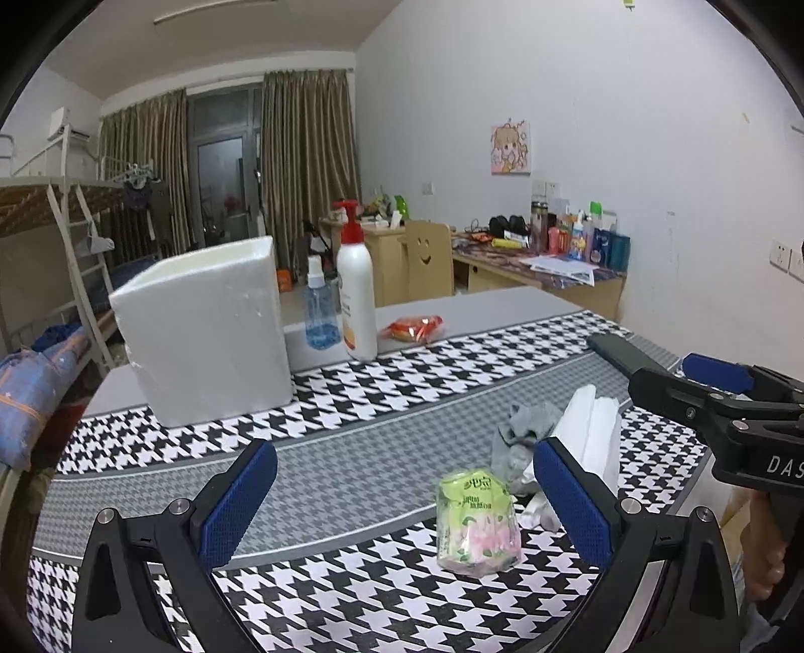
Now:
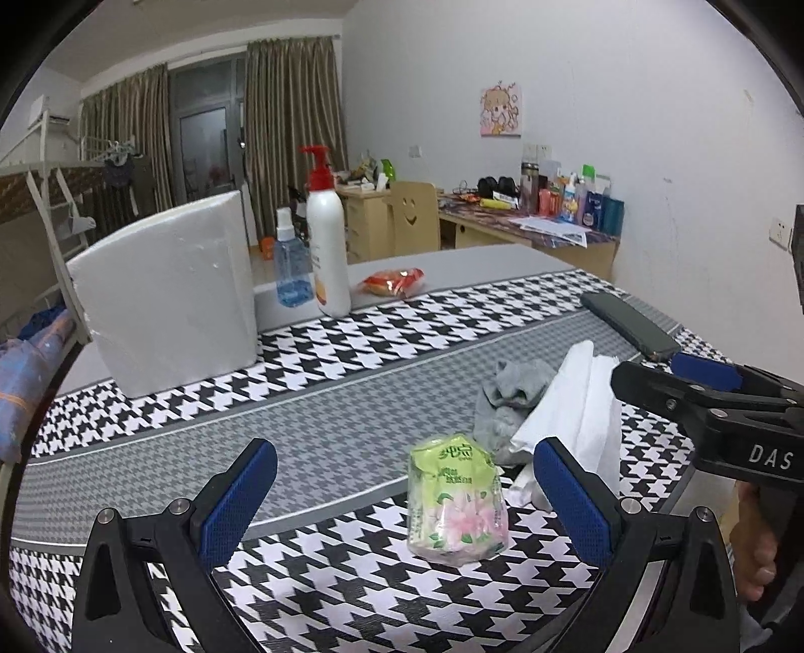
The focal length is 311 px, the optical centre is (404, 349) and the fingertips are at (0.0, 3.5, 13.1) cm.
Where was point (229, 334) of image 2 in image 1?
[269, 376]
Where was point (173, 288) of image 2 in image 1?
[218, 331]
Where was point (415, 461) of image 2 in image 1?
[443, 491]
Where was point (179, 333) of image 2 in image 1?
[221, 372]
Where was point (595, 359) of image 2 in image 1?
[596, 400]
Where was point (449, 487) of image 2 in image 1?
[472, 512]
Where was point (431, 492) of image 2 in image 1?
[457, 516]
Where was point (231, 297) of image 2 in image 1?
[273, 344]
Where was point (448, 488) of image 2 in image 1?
[472, 512]
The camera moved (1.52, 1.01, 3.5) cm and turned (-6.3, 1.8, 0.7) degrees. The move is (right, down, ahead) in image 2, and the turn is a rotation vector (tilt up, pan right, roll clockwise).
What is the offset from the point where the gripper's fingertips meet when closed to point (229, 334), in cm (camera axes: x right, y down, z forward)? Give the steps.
Same point in image 1: (269, 376)
Lens distortion: too large to triangulate
Depth by eye ≈ 25.1 cm
Right of the camera ≈ -16.0 cm
Down from the camera ≈ -1.4 cm
From the fingertips = (right, down, depth) - fingertips = (-16.0, -1.4, 25.1) - (0.0, 3.5, 13.1) = (-16.0, -4.9, 12.0) cm
Between the fingers? no
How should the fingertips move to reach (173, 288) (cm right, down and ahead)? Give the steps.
Same point in image 1: (218, 331)
Lens distortion: too large to triangulate
Depth by eye ≈ 20.4 cm
Right of the camera ≈ -19.5 cm
Down from the camera ≈ -5.2 cm
From the fingertips = (right, down, depth) - fingertips = (-19.5, -5.2, 20.4) - (0.0, 3.5, 13.1) = (-19.5, -8.7, 7.3) cm
Between the fingers? no
